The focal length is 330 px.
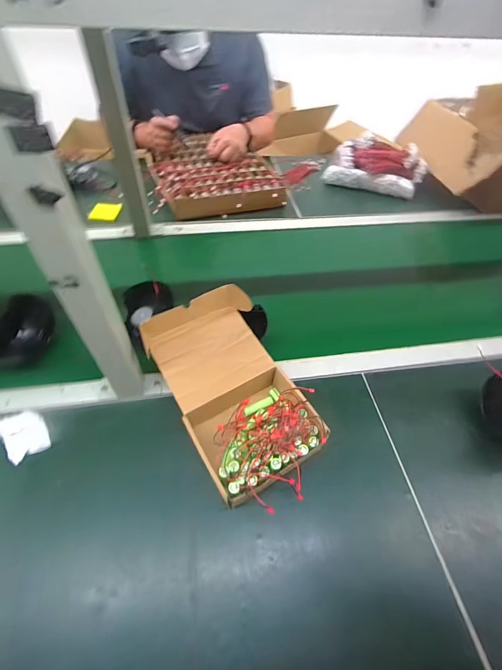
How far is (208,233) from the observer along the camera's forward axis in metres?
0.87

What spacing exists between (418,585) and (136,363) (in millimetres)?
477

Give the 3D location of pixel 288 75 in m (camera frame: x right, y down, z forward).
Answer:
(0.202, -1.392, 1.759)

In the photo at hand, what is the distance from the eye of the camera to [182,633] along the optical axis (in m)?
0.36

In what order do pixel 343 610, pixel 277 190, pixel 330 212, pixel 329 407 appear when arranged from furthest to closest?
1. pixel 330 212
2. pixel 277 190
3. pixel 329 407
4. pixel 343 610

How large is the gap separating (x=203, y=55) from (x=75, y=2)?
865 mm

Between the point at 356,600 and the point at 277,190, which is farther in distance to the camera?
the point at 277,190

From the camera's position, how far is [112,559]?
407 millimetres

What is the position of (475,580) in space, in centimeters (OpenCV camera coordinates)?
(27.8, 30.4, 40.7)

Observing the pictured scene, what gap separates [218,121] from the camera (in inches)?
43.81

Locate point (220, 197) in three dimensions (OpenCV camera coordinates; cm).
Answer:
(-7.7, -35.1, 83.7)

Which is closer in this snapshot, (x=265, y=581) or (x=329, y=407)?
(x=265, y=581)

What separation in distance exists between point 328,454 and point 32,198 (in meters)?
0.47

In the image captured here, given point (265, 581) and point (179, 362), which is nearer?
point (265, 581)

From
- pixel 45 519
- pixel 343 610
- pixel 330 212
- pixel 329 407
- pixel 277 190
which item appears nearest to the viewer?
pixel 343 610

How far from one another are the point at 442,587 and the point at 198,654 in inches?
11.59

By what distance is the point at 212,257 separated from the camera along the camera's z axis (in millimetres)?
890

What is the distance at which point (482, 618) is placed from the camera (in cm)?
38.4

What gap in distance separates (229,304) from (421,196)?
0.77 metres

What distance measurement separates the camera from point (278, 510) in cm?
44.4

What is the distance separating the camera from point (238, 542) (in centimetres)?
41.9

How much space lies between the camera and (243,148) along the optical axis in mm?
963

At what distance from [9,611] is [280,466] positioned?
1.141ft
